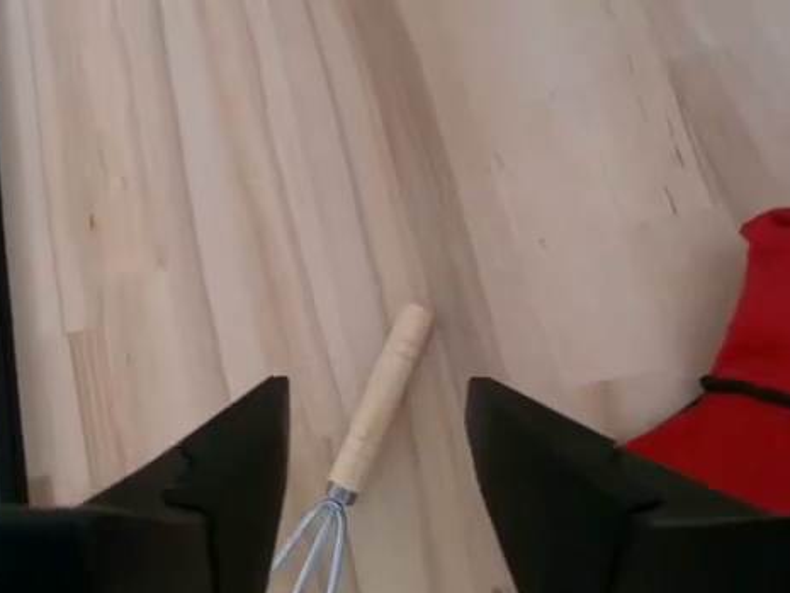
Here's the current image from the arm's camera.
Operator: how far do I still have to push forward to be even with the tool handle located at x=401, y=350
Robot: 14.0 centimetres along the approach axis.
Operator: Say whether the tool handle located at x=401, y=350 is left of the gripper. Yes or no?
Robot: No
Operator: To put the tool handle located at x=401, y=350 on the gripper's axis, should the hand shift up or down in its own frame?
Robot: Move the gripper down.
